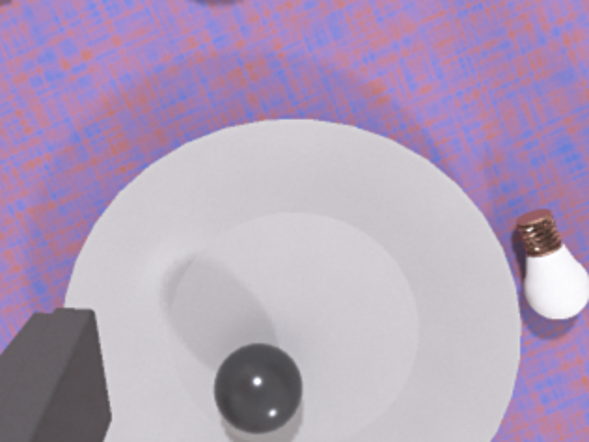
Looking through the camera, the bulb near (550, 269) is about thirty-five centimetres away.
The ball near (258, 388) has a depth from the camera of thirty-four centimetres.
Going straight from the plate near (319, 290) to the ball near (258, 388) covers six centimetres.
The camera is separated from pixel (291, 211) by thirty-six centimetres.
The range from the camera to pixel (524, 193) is thirty-six centimetres.
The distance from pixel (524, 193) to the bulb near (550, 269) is four centimetres.
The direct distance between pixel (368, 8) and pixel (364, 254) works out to eleven centimetres.
